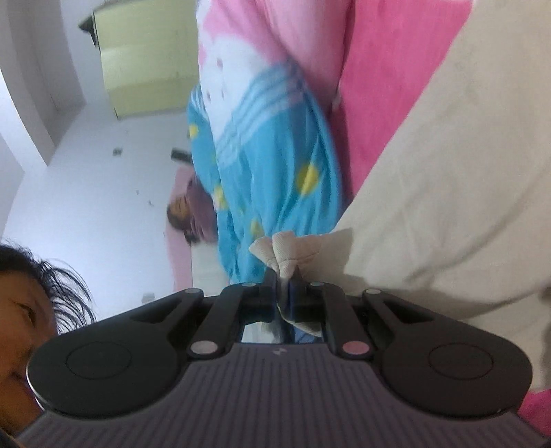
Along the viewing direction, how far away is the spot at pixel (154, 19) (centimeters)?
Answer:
115.0 centimeters.
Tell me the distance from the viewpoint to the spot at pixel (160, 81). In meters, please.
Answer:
1.642 meters.
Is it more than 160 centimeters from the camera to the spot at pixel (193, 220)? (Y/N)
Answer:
N.
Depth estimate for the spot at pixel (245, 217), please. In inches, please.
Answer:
25.8 inches.
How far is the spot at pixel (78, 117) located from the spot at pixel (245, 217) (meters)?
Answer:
2.664 meters.
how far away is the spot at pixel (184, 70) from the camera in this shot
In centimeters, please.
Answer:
159.8 centimeters.
